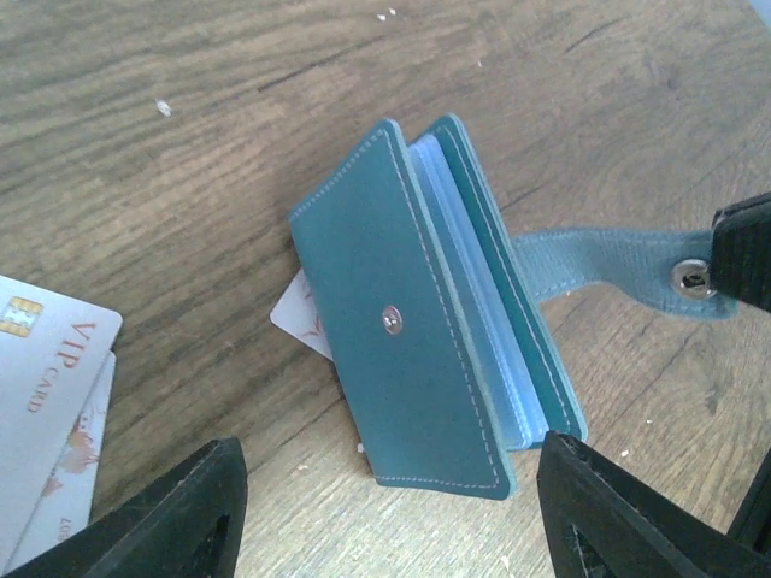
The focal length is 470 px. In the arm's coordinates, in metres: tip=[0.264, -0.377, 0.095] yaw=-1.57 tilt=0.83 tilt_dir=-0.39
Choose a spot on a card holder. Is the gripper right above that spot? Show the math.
Card holder: at (453, 376)
Where the gripper would land: (304, 457)
Offset right in the image ≈ 0.024 m
Offset up in the image ≈ 0.021 m
Image right, in the arm's axes = (cos(yaw), sin(yaw)) = (cos(-1.57), sin(-1.57)) = (0.001, -1.000)
Image up, in the arm's axes = (-sin(yaw), cos(yaw)) = (1.000, 0.001)
Move = offset right × image right + offset up × image up = 0.024 × (0.001, -1.000) + 0.021 × (1.000, 0.001) = (0.021, -0.024) m
Goal = tip + move = (0.264, -0.377) + (0.021, -0.024) = (0.285, -0.401) m
Distance to move = √(0.021² + (-0.024)²) = 0.032 m
Lined up (within 0.02 m)? 0.032 ≥ 0.02, so no
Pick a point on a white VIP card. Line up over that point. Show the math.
White VIP card: at (57, 337)
Where the gripper would land: (304, 457)
Offset right in the image ≈ -0.082 m
Offset up in the image ≈ 0.037 m
Image right, in the arm's axes = (cos(yaw), sin(yaw)) = (cos(-1.57), sin(-1.57)) = (0.001, -1.000)
Image up, in the arm's axes = (-sin(yaw), cos(yaw)) = (1.000, 0.001)
Move = offset right × image right + offset up × image up = -0.082 × (0.001, -1.000) + 0.037 × (1.000, 0.001) = (0.037, 0.082) m
Goal = tip + move = (0.264, -0.377) + (0.037, 0.082) = (0.301, -0.295) m
Distance to move = √(0.037² + 0.082²) = 0.090 m
Lined up before the move (within 0.02 m)? 0.090 ≥ 0.02, so no
